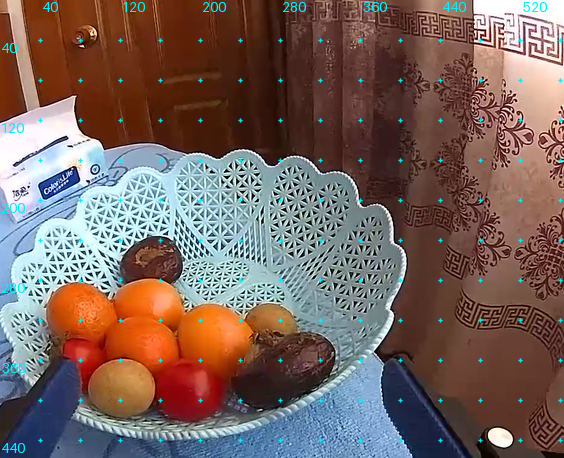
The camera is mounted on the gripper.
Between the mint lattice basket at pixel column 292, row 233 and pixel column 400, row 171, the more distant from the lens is pixel column 400, row 171.
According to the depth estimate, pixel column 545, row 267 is 45.6 centimetres from the camera.
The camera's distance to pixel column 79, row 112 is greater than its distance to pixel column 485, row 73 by 55.0 centimetres.
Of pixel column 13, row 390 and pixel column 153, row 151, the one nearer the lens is pixel column 13, row 390.
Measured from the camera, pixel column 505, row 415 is 54.5 centimetres away.
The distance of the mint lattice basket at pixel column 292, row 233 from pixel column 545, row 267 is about 43.4 centimetres.
